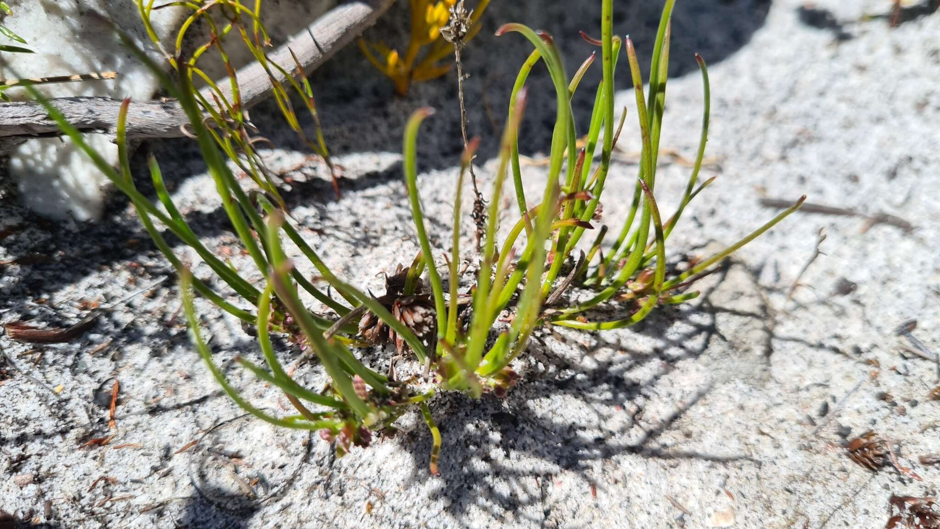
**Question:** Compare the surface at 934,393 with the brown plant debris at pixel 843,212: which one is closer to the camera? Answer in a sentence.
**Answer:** Of the brown plant debris at pixel 843,212 and the surface at 934,393, the one nearer the lens is the surface at 934,393.

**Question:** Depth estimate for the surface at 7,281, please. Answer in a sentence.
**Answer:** The surface at 7,281 is at a depth of 14 cm.

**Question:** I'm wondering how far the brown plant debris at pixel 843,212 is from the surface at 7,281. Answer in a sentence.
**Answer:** The estimated distance from the brown plant debris at pixel 843,212 to the surface at 7,281 is 21 cm.

